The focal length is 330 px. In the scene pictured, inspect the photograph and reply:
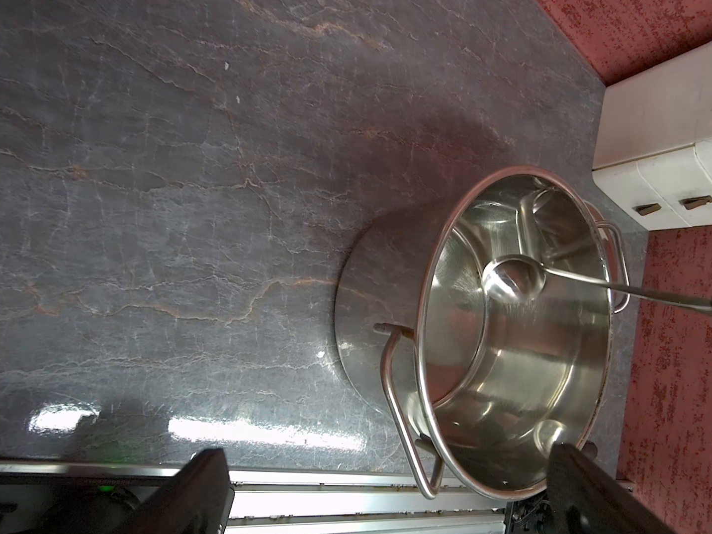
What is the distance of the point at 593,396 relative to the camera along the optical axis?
0.321 metres

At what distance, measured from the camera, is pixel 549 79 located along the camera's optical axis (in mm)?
548

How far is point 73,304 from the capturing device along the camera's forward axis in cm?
28.1

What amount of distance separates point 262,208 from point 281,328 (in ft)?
0.376

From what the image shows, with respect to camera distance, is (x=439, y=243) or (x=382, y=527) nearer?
(x=439, y=243)

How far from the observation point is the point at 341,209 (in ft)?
1.243

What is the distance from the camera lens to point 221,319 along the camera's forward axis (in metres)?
0.325

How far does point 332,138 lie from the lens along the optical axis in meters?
0.376

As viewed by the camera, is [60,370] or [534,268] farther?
[534,268]

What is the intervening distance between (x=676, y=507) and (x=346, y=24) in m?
0.968

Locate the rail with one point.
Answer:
(353, 495)

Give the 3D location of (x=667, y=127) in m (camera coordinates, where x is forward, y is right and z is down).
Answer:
(0.506, 0.515, -0.216)

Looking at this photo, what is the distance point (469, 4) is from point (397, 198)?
0.299 meters

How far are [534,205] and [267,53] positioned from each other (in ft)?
1.009

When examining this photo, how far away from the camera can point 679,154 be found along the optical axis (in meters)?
0.484

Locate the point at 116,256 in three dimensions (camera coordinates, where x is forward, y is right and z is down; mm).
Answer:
(293, -193, -8)

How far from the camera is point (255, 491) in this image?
322 millimetres

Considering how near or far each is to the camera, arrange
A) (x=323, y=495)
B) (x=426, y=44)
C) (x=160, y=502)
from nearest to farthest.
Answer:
(x=160, y=502), (x=323, y=495), (x=426, y=44)
